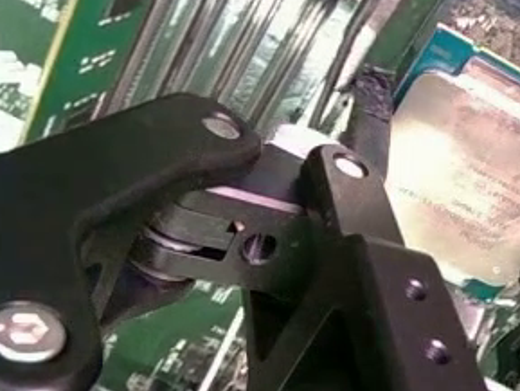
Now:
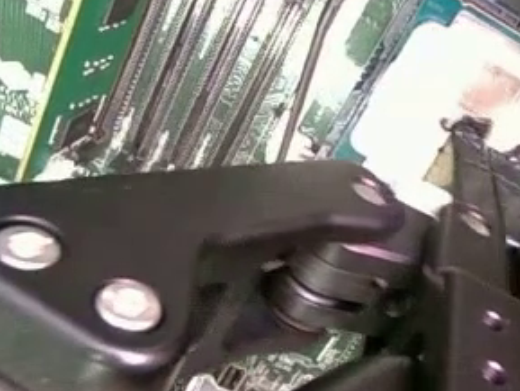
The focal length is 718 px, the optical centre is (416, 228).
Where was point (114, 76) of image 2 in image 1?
[115, 73]
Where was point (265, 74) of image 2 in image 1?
[282, 76]
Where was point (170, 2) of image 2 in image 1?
out of view
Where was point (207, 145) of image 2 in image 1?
hidden
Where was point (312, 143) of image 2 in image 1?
hidden
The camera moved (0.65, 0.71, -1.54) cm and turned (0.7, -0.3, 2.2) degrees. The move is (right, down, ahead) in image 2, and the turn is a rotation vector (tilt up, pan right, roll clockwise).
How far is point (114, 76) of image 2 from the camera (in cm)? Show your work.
Same point in image 1: (115, 73)
Lens distortion: small
Without the rotation = (115, 73) rotated by (-0.7, 0.3, -2.2) degrees = (115, 94)
Parallax in y = 94 - 76 = 18 px
Pixels from centre = 94 - 228 = -134 px
Depth = (focal length * move down - pixels from centre * move ahead) / parallax = (718 * 0.71 - (-134) * (-1.54)) / 18 = (509.78 - 206.36) / 18 = 303.42 / 18 = 16.9 cm
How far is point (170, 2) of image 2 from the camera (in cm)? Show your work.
Same point in image 1: out of view, so can't triangulate
Estimated depth ≈ 16.5 cm
